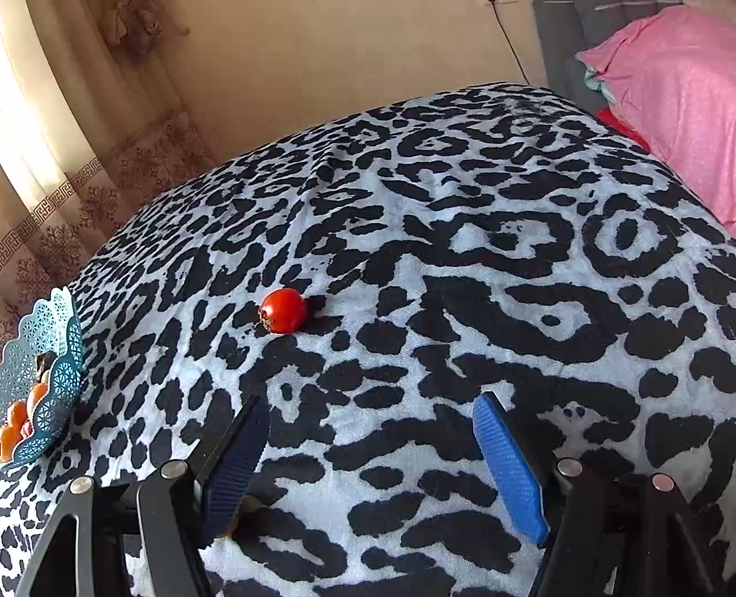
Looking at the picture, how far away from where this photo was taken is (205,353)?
21.7 centimetres

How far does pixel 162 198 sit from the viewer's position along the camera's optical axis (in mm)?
504

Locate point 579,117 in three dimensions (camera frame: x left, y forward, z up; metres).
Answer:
(-0.214, 0.272, 0.186)

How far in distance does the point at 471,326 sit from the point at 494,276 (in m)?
0.035

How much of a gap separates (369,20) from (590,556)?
5.445 ft

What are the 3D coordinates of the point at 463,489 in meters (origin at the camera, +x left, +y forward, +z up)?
(-0.037, 0.117, -0.074)

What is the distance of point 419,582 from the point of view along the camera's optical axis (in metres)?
0.096

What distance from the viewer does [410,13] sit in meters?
1.119

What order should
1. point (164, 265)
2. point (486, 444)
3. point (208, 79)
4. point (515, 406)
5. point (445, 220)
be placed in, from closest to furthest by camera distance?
point (486, 444) < point (515, 406) < point (445, 220) < point (164, 265) < point (208, 79)

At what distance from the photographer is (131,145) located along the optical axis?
3.357 ft

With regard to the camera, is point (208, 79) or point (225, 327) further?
point (208, 79)

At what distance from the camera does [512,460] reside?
8.1cm

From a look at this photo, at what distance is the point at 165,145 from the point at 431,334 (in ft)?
5.117

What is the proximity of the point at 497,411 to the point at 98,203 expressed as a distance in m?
1.219

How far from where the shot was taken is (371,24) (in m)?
1.157

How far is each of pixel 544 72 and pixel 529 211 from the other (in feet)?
5.213

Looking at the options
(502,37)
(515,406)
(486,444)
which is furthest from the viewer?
(502,37)

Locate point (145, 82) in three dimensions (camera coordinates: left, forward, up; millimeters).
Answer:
(1000, 1110, 979)

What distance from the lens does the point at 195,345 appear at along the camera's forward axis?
0.227 m

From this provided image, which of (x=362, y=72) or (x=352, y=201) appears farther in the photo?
(x=362, y=72)

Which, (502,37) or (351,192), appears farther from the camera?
(502,37)

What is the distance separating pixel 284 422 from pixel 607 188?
0.255 m

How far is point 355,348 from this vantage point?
181 mm
